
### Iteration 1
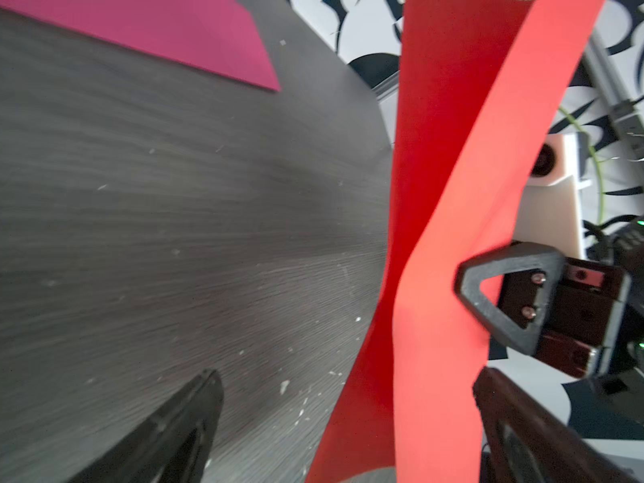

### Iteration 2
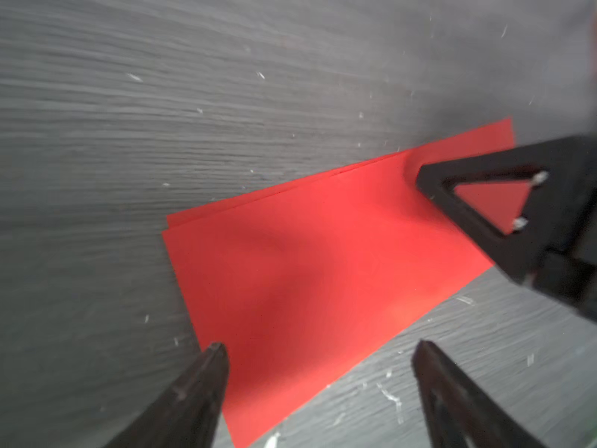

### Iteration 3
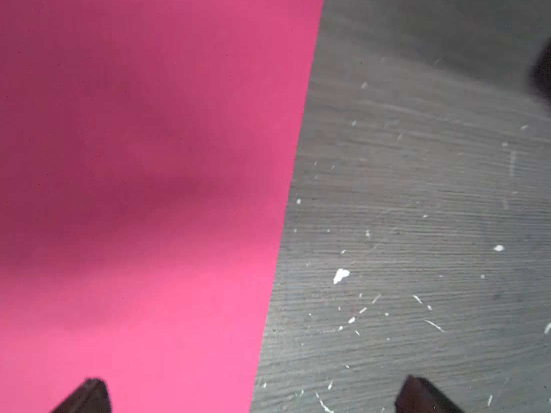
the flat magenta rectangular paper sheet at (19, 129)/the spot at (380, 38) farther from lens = The spot at (380, 38)
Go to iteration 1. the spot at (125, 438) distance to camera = 69 millimetres
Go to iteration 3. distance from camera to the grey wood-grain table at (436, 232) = 223 millimetres
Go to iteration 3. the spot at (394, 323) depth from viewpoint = 216 millimetres
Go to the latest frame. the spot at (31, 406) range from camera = 127 millimetres
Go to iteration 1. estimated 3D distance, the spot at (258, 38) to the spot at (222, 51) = 87 millimetres
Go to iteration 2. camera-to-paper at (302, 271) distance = 143 millimetres
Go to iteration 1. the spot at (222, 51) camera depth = 284 millimetres
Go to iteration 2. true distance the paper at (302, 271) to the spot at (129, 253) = 82 millimetres
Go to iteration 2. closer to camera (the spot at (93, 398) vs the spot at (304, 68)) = The spot at (93, 398)
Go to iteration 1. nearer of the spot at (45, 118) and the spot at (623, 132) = The spot at (45, 118)
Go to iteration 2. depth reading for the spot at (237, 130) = 136 millimetres
